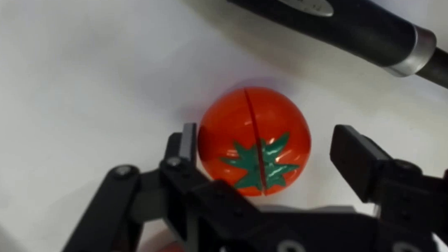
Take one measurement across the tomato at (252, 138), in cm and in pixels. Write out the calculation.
Real size: about 5.6 cm
Endpoints: (205, 113), (304, 167)
Size in the image = sqrt((304 - 205)^2 + (167 - 113)^2) = 113 px
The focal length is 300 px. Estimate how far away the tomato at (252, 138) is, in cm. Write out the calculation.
Distance from the camera = focal length * real size / size in the image = 300 * 5.6 / 113 = 14.9 cm
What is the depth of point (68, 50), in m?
0.156
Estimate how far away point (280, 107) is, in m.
0.144
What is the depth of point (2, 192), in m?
0.195
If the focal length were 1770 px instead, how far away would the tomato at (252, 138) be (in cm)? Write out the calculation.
Distance from the camera = focal length * real size / size in the image = 1770 * 5.6 / 113 = 87.7 cm
